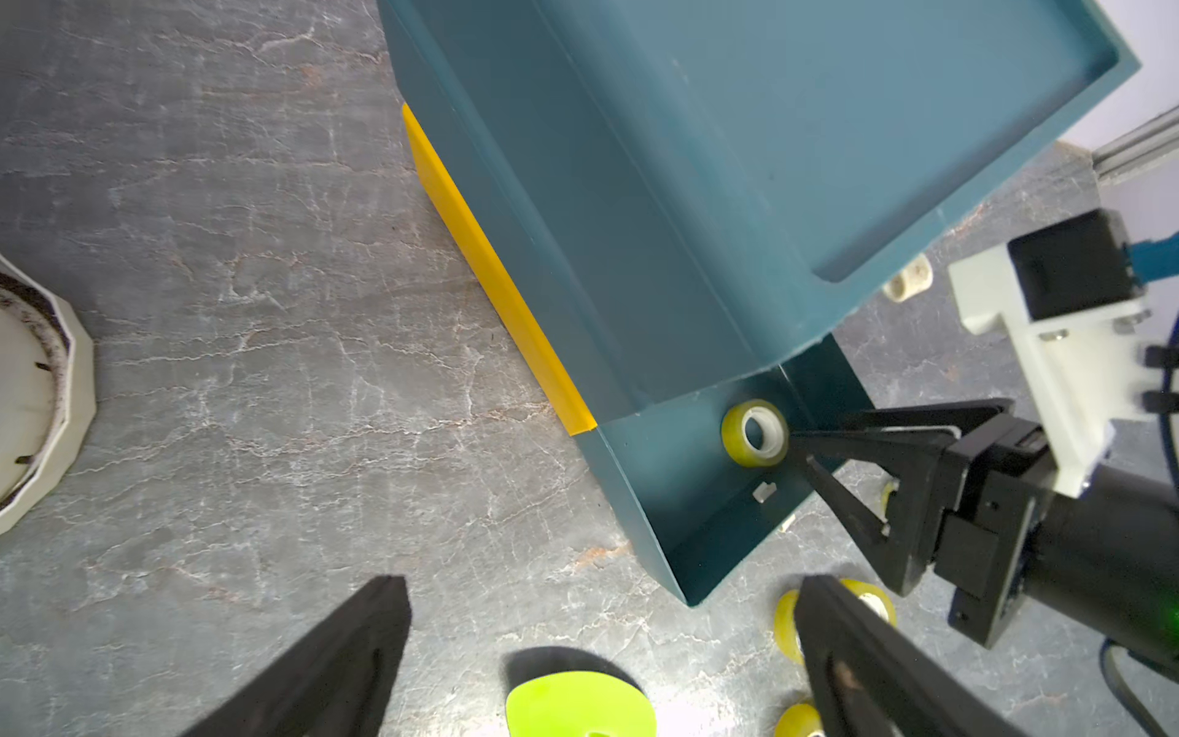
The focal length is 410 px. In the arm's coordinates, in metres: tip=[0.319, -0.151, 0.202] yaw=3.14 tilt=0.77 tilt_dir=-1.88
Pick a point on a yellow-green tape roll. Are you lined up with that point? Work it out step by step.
Yellow-green tape roll: at (755, 410)
Spot straight below the gripper: (515, 522)
Error right in the picture ≈ 0.173 m
Error up in the picture ≈ 0.070 m
Picture right, in the arm's axes = (cos(yaw), sin(yaw)) = (cos(3.14), sin(3.14)) = (-1.000, 0.002)
Picture up, in the arm's axes = (-sin(yaw), cos(yaw)) = (-0.002, -1.000)
Move = error right × picture right + error up × picture up = 0.173 × (-1.000, 0.002) + 0.070 × (-0.002, -1.000) = (-0.173, -0.070) m
Goal = tip + move = (0.319, -0.151) + (-0.173, -0.070) = (0.146, -0.221) m
Length of the move = √((-0.173)² + (-0.070)²) = 0.187 m
Lined up (within 0.02 m)? 0.187 ≥ 0.02, so no
